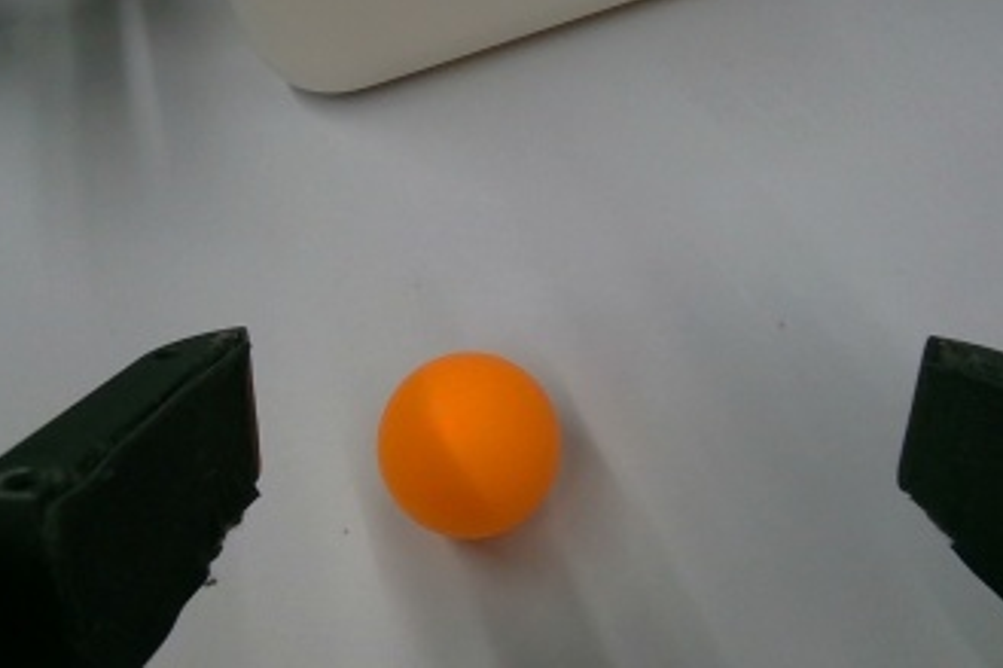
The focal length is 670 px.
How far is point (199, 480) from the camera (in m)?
0.074
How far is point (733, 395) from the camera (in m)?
0.172
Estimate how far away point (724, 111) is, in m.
0.235
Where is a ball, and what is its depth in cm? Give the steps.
Position in the image: (471, 443)
Edges: (469, 352), (469, 538)
Size in pixels = 538 − 352 = 186 px
Physical size ≈ 3.9 cm
Depth = focal length × physical size ÷ size in pixels = 670 × 3.9 ÷ 186 = 14.0 cm
